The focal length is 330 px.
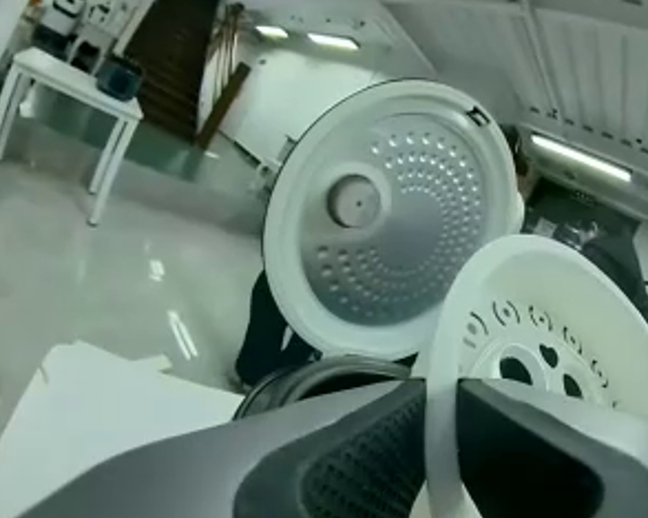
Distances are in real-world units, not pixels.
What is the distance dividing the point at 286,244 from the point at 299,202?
0.034 metres

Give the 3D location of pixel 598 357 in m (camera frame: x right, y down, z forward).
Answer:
(0.160, 0.068, 0.156)

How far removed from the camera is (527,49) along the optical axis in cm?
220.0

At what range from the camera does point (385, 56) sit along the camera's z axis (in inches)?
150.92

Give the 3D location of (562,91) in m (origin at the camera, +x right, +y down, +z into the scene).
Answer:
(2.237, -1.641, 2.416)

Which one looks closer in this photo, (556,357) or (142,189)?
(556,357)

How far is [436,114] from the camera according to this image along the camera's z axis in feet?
0.856

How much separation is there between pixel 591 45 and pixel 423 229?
2.715 m

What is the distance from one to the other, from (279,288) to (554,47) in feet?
9.978

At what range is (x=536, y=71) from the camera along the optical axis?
7.913ft

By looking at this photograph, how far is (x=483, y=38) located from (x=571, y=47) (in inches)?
36.73

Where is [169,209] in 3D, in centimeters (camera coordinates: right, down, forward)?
(-138.4, -40.8, 303.5)

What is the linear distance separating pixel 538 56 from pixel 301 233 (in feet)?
10.073

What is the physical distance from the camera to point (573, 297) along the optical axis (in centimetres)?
15.7

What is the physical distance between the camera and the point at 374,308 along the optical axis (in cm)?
32.3

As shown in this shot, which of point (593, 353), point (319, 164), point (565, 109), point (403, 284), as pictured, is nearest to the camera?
point (593, 353)

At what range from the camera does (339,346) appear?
0.304 metres

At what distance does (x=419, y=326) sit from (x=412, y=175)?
0.155 metres

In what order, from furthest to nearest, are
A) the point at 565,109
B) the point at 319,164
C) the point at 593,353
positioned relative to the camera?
the point at 565,109 → the point at 319,164 → the point at 593,353

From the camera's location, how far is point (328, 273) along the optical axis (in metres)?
0.294

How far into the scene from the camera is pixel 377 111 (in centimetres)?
24.5

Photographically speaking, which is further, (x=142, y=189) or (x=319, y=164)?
(x=142, y=189)
